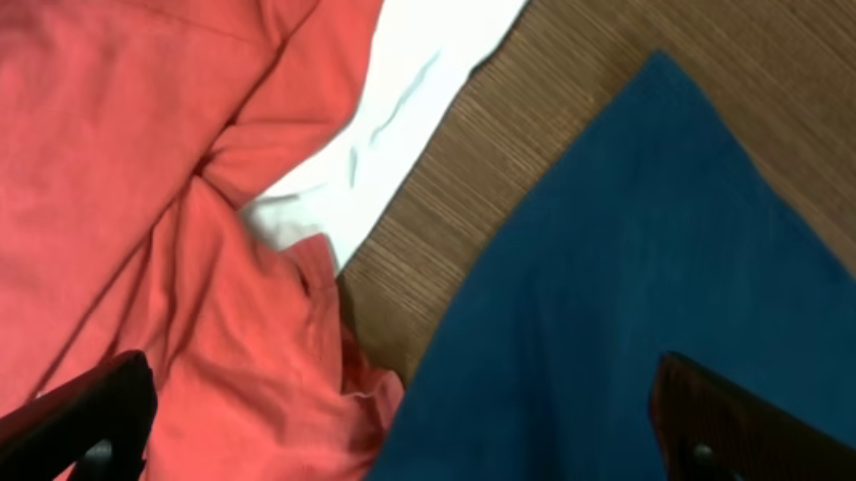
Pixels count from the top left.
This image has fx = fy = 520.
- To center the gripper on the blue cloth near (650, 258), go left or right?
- right
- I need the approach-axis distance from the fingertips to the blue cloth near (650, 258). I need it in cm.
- 15.5 centimeters
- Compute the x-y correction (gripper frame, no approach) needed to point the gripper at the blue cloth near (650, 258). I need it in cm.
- right 12.7 centimeters, down 7.6 centimeters
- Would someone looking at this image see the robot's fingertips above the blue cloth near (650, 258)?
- no
